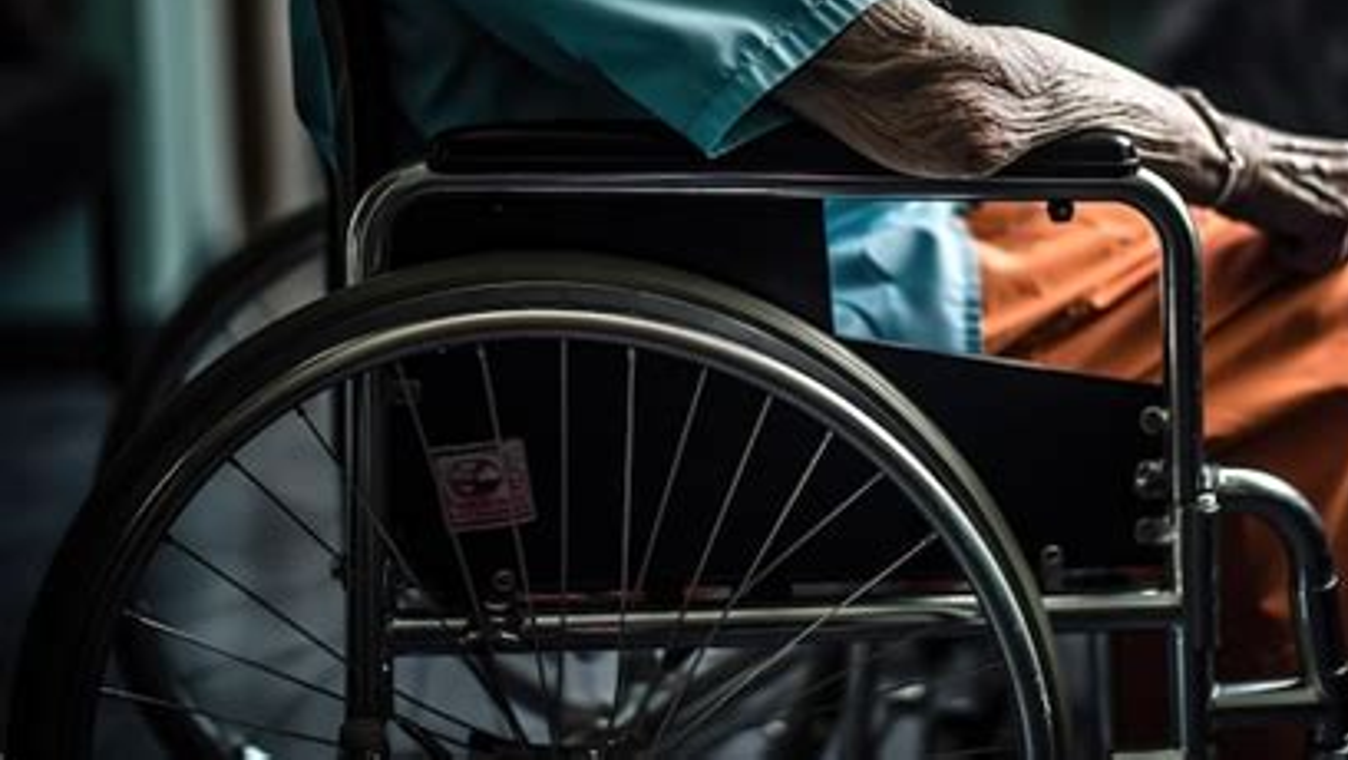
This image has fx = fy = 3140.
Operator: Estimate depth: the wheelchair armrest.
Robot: 1.74 m
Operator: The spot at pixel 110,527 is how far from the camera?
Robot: 1.66 m
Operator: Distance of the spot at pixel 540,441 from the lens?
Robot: 1.79 m
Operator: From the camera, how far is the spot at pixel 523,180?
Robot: 1.70 m
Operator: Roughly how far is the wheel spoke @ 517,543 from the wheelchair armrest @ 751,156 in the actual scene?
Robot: 0.25 m
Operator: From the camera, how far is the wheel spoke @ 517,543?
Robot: 1.76 m
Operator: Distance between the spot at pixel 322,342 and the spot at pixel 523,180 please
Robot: 0.14 m
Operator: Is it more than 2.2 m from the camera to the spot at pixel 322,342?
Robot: no
